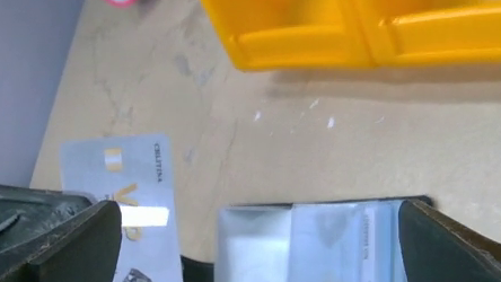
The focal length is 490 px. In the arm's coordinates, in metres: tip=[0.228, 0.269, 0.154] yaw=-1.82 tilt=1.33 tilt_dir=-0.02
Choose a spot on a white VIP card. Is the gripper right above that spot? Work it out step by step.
White VIP card: at (116, 168)
Going straight down, the gripper lands at: (459, 258)
Offset right in the image ≈ -0.099 m
Offset up in the image ≈ 0.039 m
Image right, in the arm's axes = (cos(yaw), sin(yaw)) = (cos(-1.82), sin(-1.82)) = (-0.247, -0.969)
Image up, in the arm's axes = (-sin(yaw), cos(yaw)) = (0.969, -0.247)
Move = offset right × image right + offset up × image up = -0.099 × (-0.247, -0.969) + 0.039 × (0.969, -0.247) = (0.062, 0.086) m
New position = tip + move = (0.228, 0.269) + (0.062, 0.086) = (0.290, 0.355) m
Distance to move = √(0.062² + 0.086²) = 0.106 m
Lined up (within 0.02 m)? 0.106 ≥ 0.02, so no
